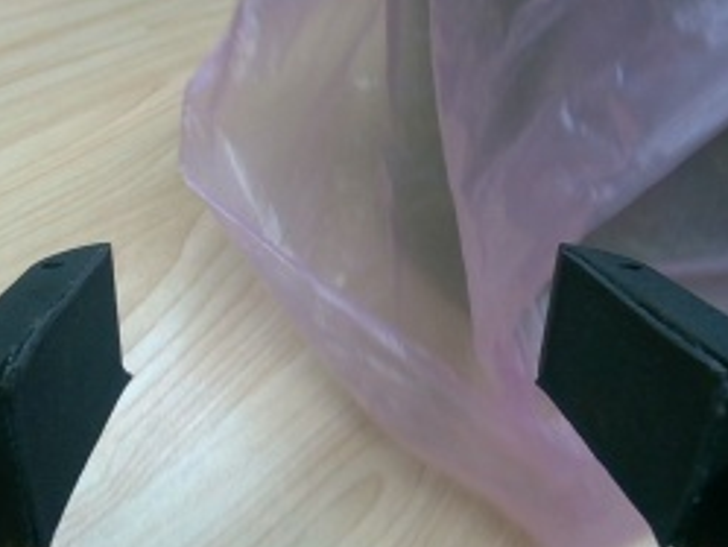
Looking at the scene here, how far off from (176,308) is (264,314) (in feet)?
0.10

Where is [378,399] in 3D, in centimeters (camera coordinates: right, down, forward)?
(0.4, 4.0, 20.6)

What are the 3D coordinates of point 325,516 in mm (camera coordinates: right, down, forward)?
(-11, 68, 177)

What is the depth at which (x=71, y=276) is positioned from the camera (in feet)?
0.29

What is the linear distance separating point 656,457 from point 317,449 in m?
0.12

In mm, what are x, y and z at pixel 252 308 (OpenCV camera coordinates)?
(-41, 13, 229)

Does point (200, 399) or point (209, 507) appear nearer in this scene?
point (209, 507)

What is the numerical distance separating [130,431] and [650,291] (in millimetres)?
151

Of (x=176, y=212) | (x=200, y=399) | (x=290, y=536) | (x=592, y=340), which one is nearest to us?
(x=592, y=340)

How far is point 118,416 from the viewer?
188 millimetres

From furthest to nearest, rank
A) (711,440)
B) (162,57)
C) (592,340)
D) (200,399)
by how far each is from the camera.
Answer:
(162,57)
(200,399)
(592,340)
(711,440)

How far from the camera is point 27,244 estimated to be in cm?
23.7

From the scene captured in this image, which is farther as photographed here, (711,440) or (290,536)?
(290,536)

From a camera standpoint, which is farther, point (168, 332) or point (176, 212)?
point (176, 212)

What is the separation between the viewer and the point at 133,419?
0.19 metres

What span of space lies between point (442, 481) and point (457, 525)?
0.01 meters

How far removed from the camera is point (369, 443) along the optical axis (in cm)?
19.6

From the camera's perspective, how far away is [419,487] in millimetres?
188

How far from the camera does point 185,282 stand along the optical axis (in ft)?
0.77

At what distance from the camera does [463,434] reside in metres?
0.20

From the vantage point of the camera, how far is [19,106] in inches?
12.11

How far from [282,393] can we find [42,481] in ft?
0.44

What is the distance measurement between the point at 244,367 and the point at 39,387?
0.455 ft
